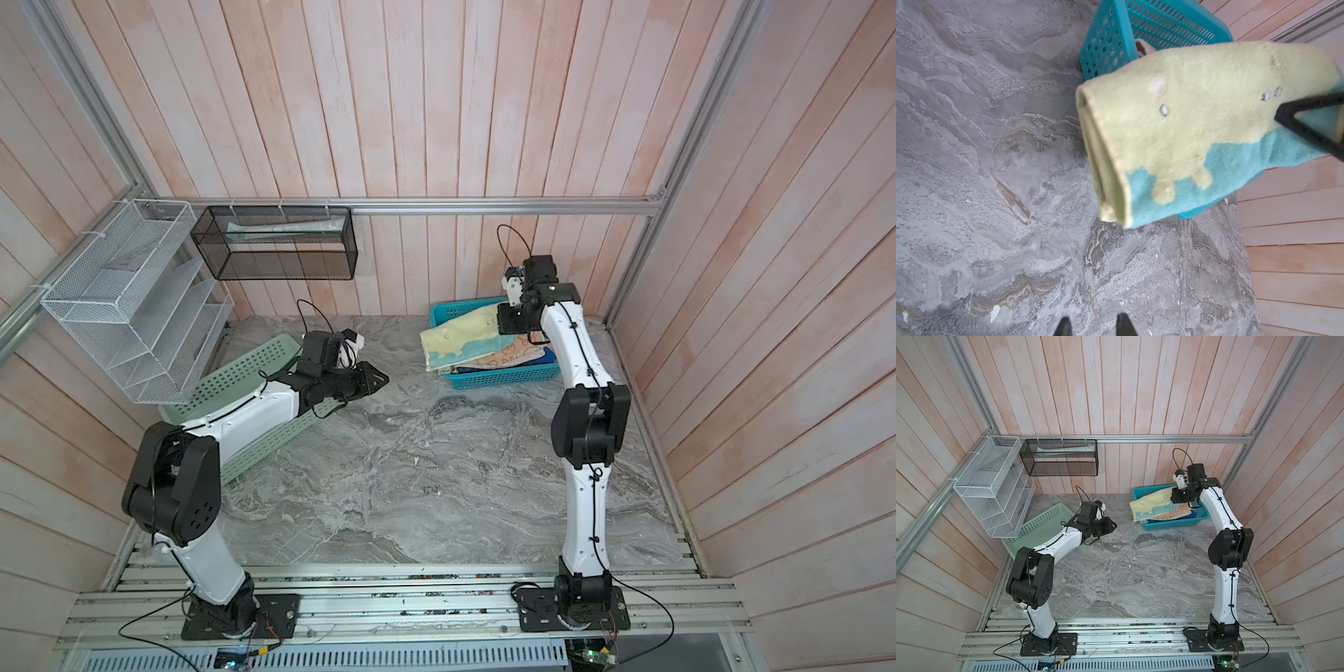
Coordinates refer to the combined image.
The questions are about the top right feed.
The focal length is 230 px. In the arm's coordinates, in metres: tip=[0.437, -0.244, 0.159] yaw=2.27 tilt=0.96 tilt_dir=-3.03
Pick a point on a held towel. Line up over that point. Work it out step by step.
Held towel: at (1182, 126)
Going straight down, the gripper lands at: (990, 296)
Offset right in the picture ≈ 0.107 m
Offset up in the picture ≈ 0.132 m
Picture right, in the arm's axes = (cos(yaw), sin(yaw)) = (cos(2.27), sin(2.27)) = (-0.644, 0.765)
Picture up, in the arm's axes = (-sin(yaw), cos(yaw)) = (-0.765, -0.644)
Move = offset right · picture right + offset up · picture up = 0.107 · (-0.644, 0.765) + 0.132 · (-0.765, -0.644) = (-0.170, -0.003) m
Goal = tip + move = (0.437, -0.244) + (-0.170, -0.003) = (0.267, -0.247) m
Length of the move = √((-0.170)² + (-0.003)²) = 0.170 m
Lined up before moving (within 0.02 m)? 0.170 ≥ 0.02, so no
